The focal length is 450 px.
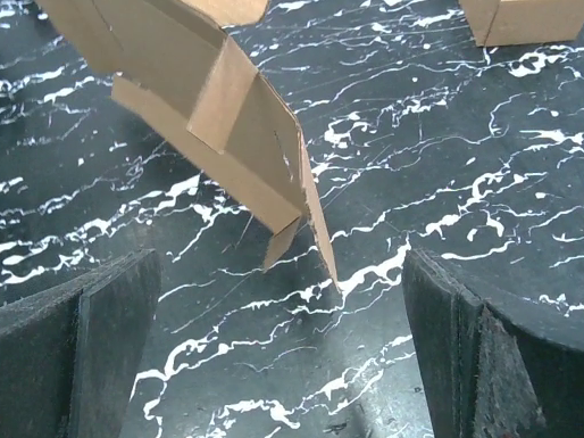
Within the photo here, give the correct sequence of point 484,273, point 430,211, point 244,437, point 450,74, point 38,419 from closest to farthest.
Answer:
point 38,419, point 244,437, point 484,273, point 430,211, point 450,74

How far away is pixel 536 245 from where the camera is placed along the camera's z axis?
12.86 inches

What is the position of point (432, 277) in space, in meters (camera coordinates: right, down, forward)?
(0.038, 0.015, 0.119)

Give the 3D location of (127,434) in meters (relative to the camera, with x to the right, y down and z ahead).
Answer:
(-0.105, 0.137, 0.289)

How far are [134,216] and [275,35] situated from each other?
0.786ft

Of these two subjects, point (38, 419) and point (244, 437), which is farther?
point (244, 437)

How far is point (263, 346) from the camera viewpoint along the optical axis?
308 millimetres

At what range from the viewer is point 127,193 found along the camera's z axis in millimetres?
381

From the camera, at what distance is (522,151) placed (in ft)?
1.206

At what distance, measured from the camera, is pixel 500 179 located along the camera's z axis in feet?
1.170

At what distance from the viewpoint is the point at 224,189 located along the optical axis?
374mm

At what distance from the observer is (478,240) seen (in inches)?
13.08

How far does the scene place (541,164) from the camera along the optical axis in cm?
36.0

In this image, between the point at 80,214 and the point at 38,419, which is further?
the point at 80,214

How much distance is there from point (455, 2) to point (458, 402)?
0.476 metres

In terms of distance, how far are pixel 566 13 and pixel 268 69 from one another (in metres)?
0.283

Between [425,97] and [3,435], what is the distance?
401mm

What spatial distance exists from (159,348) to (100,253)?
9.6 centimetres

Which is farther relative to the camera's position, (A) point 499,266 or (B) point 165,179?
(B) point 165,179

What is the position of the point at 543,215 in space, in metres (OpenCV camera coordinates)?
(0.194, -0.003, 0.337)

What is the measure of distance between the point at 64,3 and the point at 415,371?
34.7 cm

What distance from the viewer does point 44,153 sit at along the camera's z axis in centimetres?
41.1

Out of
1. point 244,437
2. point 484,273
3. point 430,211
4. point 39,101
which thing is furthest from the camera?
point 39,101
